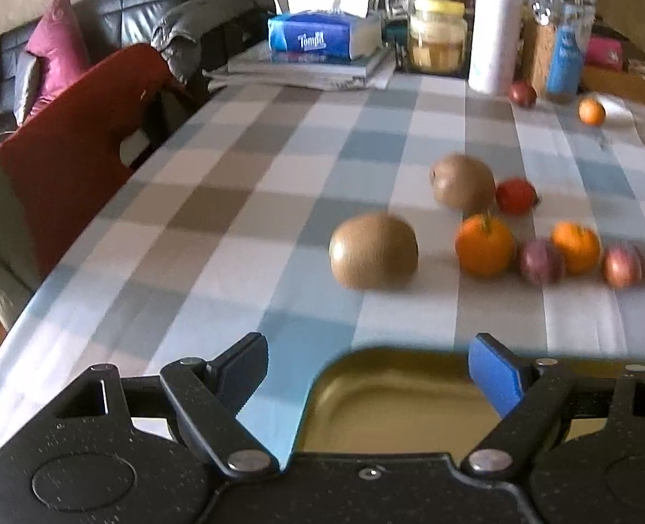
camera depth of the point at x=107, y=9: 149 cm
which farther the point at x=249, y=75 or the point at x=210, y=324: the point at x=249, y=75
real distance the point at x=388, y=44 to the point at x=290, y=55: 17 cm
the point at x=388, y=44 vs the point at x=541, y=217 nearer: the point at x=541, y=217
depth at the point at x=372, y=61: 56 cm
